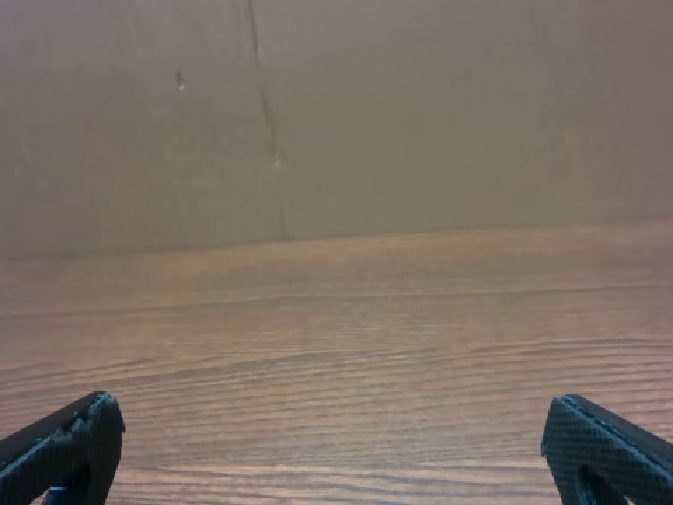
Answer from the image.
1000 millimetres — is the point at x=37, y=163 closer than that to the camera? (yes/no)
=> yes
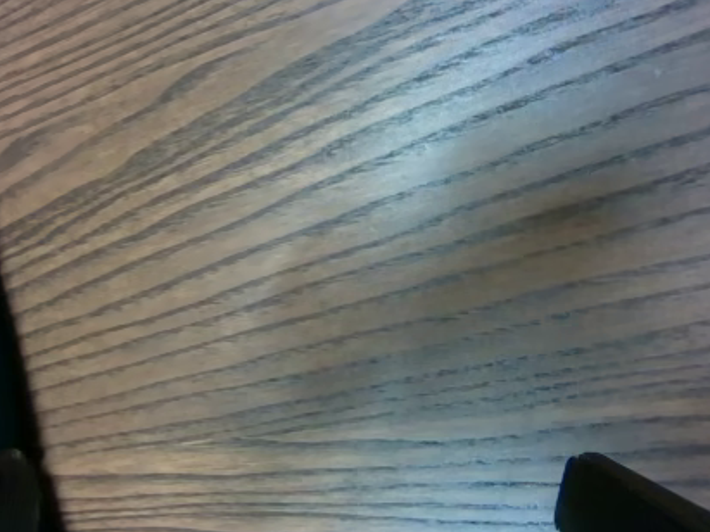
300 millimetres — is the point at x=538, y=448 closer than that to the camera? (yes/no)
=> yes
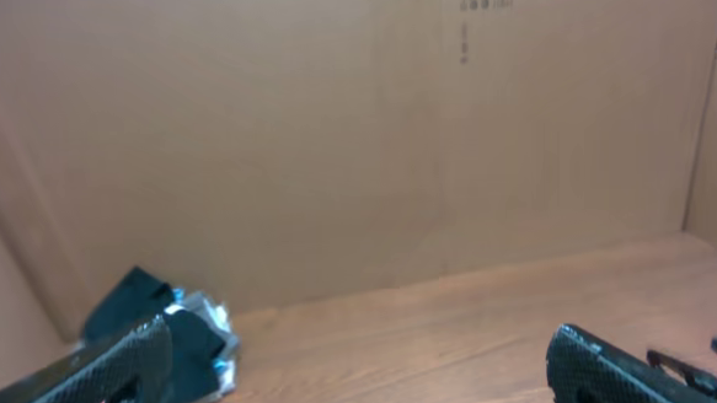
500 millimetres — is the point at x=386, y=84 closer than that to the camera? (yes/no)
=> no
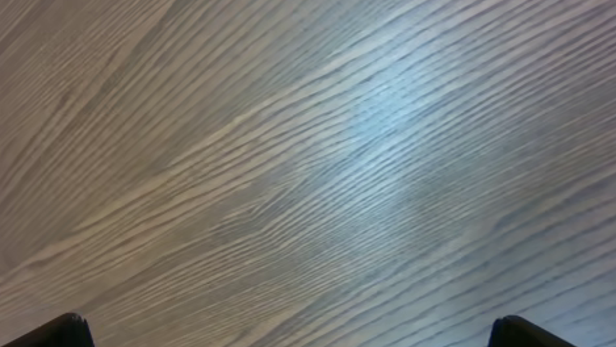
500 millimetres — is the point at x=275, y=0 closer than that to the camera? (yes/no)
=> yes
